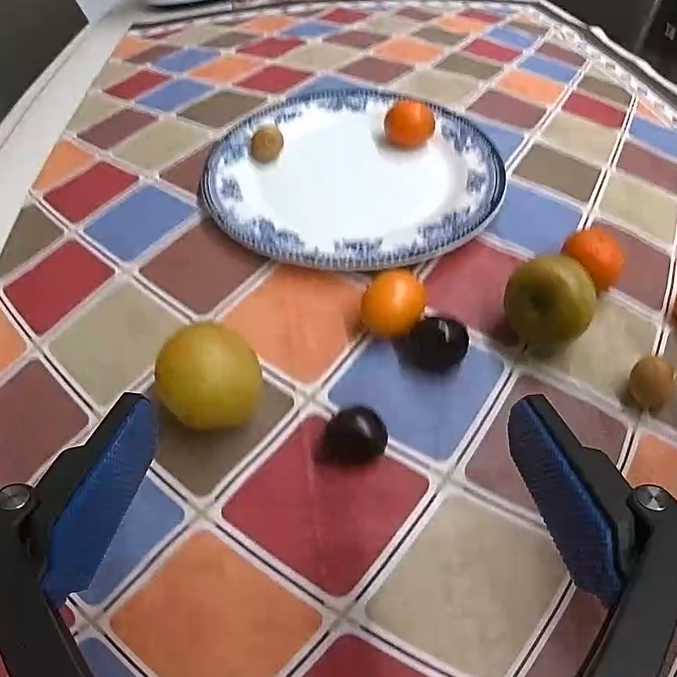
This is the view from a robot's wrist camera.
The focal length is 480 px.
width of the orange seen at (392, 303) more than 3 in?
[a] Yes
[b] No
b
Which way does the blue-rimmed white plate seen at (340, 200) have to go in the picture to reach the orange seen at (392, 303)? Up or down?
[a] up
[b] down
b
